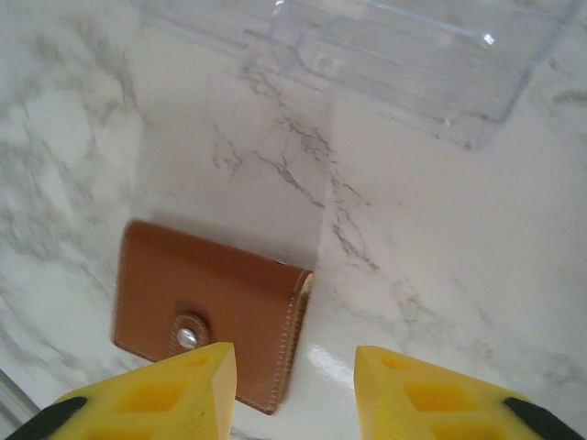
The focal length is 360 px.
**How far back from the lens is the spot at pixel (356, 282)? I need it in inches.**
6.9 in

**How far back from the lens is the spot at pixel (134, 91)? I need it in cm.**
20.9 cm

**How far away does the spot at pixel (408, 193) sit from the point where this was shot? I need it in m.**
0.165 m

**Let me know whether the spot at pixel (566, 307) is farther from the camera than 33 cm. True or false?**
False

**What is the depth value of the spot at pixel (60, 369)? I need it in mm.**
237 mm

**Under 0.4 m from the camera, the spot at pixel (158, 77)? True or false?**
True

